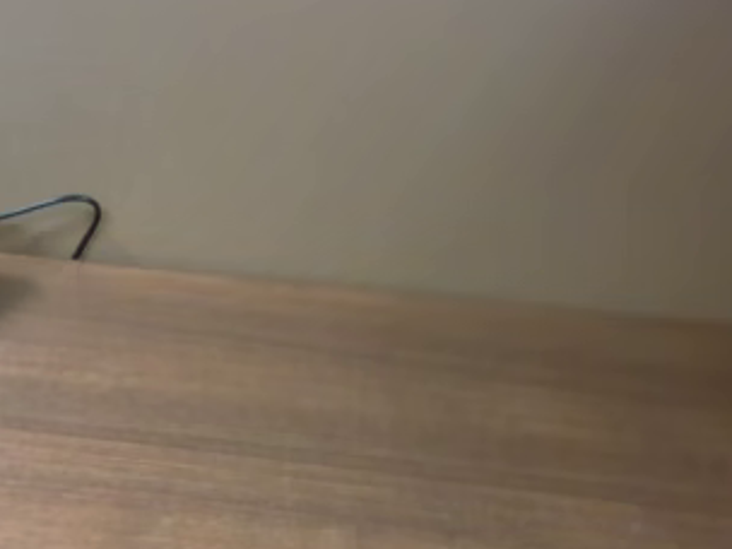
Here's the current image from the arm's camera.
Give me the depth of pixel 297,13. 0.563 metres.
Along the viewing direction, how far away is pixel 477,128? 0.608 metres.
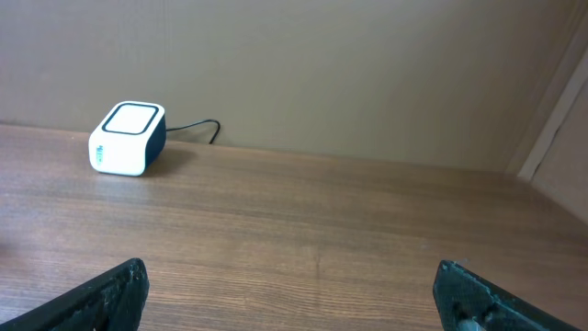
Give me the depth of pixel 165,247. 0.349 metres.
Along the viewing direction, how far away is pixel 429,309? 0.314 metres.
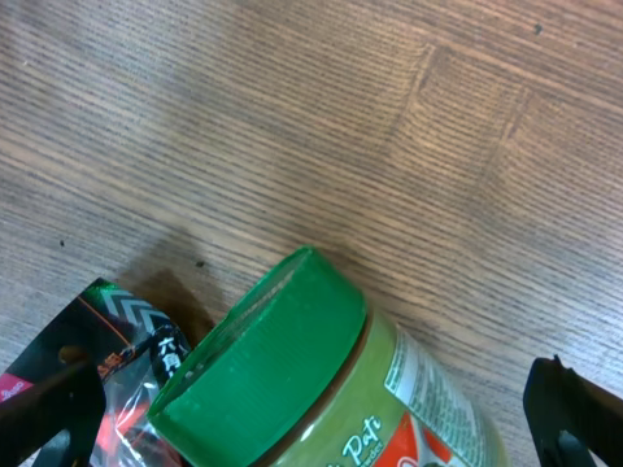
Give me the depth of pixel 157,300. 0.159 metres.
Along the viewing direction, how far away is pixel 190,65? 0.147 metres.
